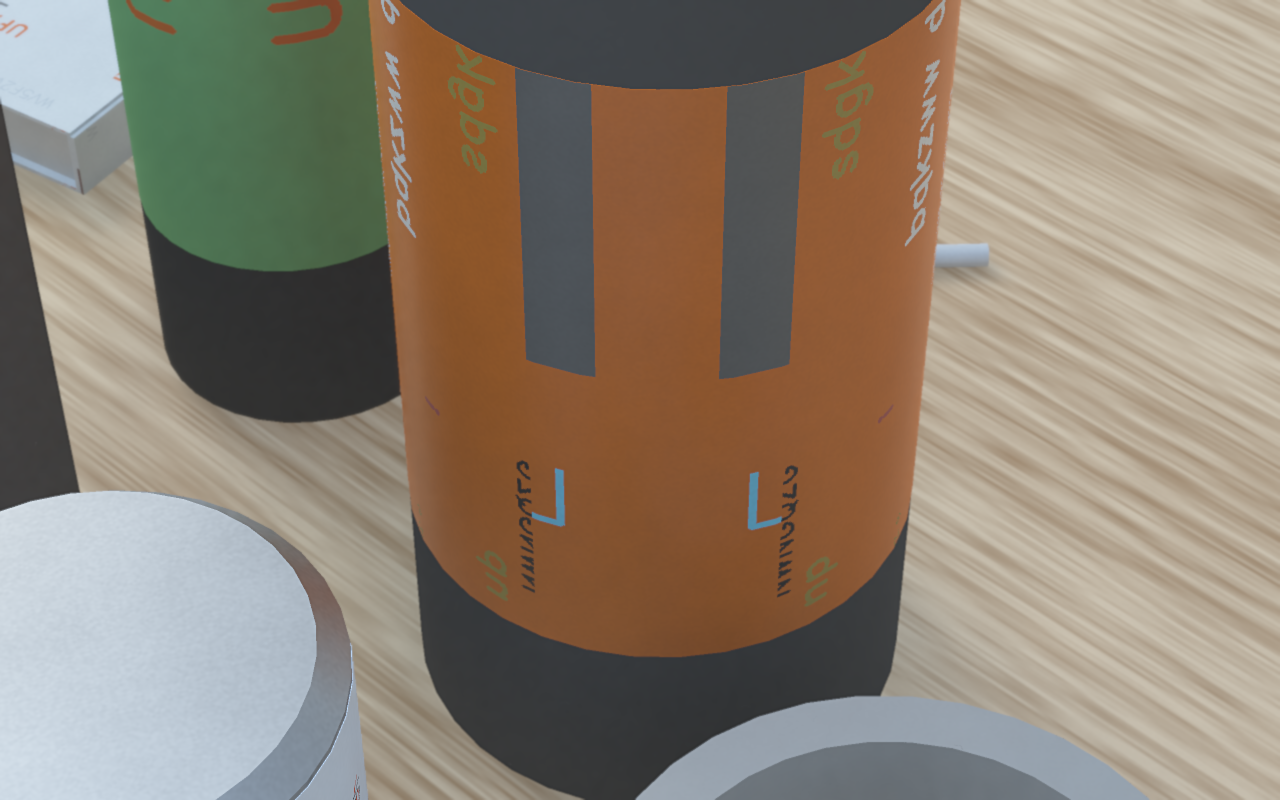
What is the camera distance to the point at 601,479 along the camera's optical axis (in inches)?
16.29

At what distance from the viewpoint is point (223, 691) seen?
0.328m

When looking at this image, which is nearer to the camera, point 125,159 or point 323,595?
point 323,595

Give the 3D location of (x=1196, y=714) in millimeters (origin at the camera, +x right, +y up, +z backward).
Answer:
(100, -56, -483)

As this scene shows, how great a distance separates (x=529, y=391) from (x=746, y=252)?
0.144 feet

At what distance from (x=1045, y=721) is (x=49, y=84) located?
0.860ft

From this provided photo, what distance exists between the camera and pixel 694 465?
1.346 feet

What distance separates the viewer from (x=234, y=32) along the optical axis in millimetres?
472

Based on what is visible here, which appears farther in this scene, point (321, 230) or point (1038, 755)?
point (321, 230)

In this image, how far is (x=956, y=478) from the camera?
1.728 feet

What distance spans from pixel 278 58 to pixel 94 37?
0.464ft

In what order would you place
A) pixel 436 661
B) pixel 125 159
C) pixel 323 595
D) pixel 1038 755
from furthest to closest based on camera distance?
1. pixel 125 159
2. pixel 436 661
3. pixel 1038 755
4. pixel 323 595

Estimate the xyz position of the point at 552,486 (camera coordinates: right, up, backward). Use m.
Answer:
(-0.014, -0.013, -0.418)

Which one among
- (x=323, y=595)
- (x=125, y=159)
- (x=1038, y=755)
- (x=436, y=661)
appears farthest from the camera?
(x=125, y=159)

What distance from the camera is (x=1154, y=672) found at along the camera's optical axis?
1.610ft

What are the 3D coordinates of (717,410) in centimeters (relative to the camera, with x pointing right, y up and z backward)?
(1.2, -0.2, -40.3)

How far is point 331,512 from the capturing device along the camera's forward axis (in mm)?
520

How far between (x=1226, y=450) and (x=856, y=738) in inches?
5.80

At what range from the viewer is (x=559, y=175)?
37.5cm

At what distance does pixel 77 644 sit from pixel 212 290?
192mm

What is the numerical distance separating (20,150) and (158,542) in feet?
0.891

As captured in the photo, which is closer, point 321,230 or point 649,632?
point 649,632

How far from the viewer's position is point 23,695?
0.328m
